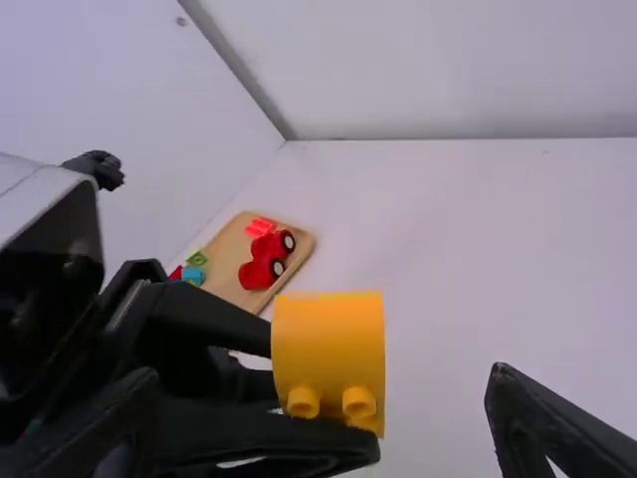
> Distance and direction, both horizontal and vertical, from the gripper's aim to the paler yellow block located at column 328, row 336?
right: 0.2 cm / up: 0.2 cm
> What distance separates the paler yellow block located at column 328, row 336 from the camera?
about 10.9 cm
